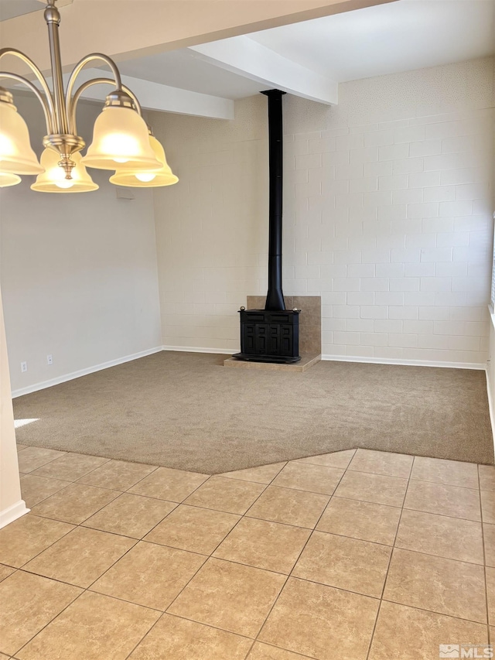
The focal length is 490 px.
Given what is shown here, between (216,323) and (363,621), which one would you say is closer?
(363,621)

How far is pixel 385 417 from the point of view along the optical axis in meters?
3.96

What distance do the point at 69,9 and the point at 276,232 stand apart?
11.0ft

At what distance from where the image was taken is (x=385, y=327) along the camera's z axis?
5.84 meters

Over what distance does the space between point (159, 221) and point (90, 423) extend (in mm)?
3749

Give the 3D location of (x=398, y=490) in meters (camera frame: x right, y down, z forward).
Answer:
(0.86, 0.91, 2.75)

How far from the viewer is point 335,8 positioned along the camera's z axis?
2.39 meters

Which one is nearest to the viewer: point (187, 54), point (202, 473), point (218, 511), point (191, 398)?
point (218, 511)

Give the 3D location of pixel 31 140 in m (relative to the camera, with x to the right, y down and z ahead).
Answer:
(-2.22, -1.94, 4.99)

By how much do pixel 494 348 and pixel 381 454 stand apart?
1.62m

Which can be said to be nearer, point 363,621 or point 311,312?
point 363,621

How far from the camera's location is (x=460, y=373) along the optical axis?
5273 millimetres

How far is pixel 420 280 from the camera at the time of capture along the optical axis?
18.3 ft

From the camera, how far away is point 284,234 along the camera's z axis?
6.21 metres

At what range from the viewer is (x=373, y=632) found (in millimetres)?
1726

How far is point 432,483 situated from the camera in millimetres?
2822

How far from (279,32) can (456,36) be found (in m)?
1.62

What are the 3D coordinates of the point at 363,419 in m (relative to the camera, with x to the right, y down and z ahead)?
(0.94, 0.72, 3.93)

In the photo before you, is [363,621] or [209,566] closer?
[363,621]

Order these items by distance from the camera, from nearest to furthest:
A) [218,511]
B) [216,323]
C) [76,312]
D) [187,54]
[218,511] < [187,54] < [76,312] < [216,323]

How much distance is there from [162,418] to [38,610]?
225cm

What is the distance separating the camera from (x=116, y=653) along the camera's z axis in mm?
1670

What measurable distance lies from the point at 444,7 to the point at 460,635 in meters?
4.15
